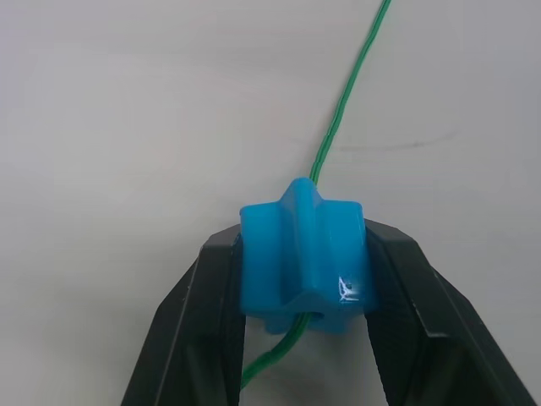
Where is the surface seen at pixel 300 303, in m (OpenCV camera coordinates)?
(0.007, 0.022, 0.073)

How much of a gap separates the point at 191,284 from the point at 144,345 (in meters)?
0.014

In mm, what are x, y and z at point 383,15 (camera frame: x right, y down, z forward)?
(53, -88, 154)

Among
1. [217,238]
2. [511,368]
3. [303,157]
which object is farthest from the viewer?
[303,157]

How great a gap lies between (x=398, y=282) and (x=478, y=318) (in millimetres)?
15

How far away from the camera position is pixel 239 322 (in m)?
0.077

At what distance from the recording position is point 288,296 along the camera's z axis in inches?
2.89

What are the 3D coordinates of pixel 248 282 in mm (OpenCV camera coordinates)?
(-5, 19, 81)

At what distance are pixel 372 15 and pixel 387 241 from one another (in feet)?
0.394

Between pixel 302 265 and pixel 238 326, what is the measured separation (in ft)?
0.070

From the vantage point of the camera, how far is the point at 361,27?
0.146m

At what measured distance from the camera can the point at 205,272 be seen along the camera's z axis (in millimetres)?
68

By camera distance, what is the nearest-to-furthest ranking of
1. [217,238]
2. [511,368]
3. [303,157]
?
[511,368]
[217,238]
[303,157]

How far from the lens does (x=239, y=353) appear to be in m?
0.076

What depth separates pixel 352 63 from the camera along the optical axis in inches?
5.43

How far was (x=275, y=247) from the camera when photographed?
0.268ft

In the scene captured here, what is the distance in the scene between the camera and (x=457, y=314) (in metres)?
0.061

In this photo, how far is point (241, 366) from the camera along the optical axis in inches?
2.99

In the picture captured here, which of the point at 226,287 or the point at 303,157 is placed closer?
the point at 226,287

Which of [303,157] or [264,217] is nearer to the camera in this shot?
[264,217]

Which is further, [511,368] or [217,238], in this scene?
[217,238]

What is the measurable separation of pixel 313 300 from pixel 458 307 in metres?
0.028

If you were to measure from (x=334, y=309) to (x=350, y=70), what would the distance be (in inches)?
3.95
